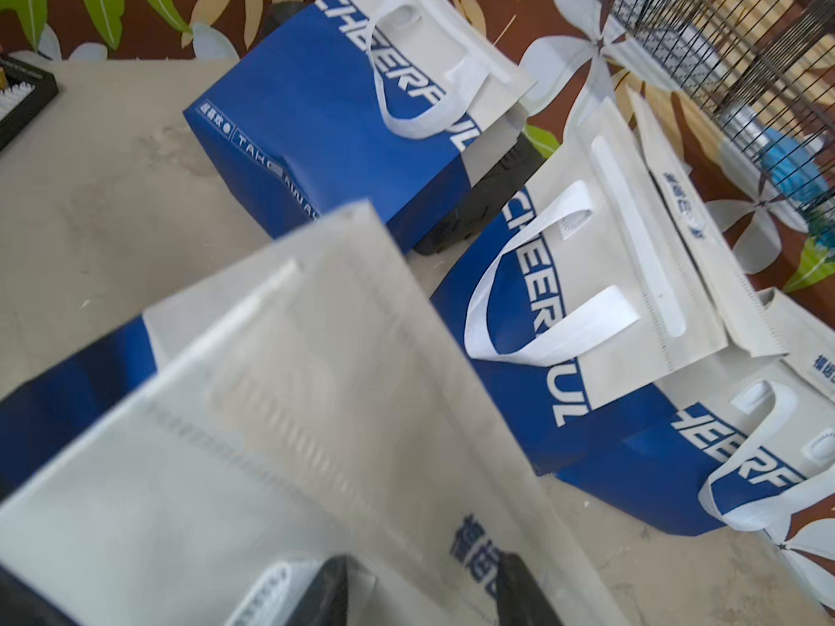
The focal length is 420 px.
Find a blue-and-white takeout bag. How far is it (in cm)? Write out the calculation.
Pixel: (362, 107)
Edges: (256, 219), (464, 19)
Apparent span = √((464 - 256)² + (219 - 19)²) = 289 px
True span ≈ 27.7 cm
Distance = focal length × true span / apparent span = 420 × 27.7 / 289 = 40.3 cm
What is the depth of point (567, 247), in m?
0.31
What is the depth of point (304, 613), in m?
0.07
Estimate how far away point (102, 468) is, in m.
0.07
